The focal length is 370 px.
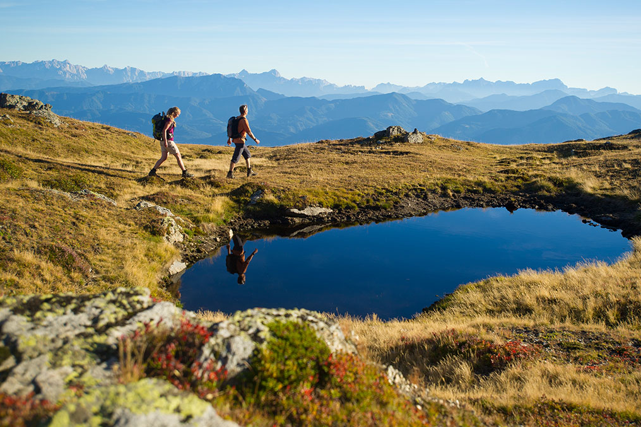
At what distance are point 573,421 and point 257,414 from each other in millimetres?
5757

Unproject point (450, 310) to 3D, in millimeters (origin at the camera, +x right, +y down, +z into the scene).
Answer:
(4957, 3693, 13881)

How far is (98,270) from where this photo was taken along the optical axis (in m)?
13.4

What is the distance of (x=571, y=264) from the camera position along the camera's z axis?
19258mm

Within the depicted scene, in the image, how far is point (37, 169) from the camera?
22.0 m

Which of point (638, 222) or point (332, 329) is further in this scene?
point (638, 222)

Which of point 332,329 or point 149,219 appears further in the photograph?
point 149,219

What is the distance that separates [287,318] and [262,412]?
1887 millimetres

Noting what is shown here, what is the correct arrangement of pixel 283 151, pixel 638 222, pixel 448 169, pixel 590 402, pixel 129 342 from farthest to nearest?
1. pixel 283 151
2. pixel 448 169
3. pixel 638 222
4. pixel 590 402
5. pixel 129 342

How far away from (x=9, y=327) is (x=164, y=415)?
2566 millimetres

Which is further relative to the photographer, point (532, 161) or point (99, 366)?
point (532, 161)

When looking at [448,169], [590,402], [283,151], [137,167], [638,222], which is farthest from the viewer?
[283,151]

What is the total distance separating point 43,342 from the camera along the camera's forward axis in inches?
193

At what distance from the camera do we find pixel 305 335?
6303 mm

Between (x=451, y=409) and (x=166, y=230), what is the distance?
15.1m

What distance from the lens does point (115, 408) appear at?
3962 mm

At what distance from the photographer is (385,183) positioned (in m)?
32.0

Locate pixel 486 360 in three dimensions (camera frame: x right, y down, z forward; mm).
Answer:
(4337, 3818, 9456)

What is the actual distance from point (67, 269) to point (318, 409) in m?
11.0

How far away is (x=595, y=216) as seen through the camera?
27333mm

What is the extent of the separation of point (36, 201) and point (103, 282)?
19.5 feet

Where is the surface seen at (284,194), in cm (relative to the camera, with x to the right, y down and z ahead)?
(-237, -130, 2520)

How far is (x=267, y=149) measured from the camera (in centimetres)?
5949
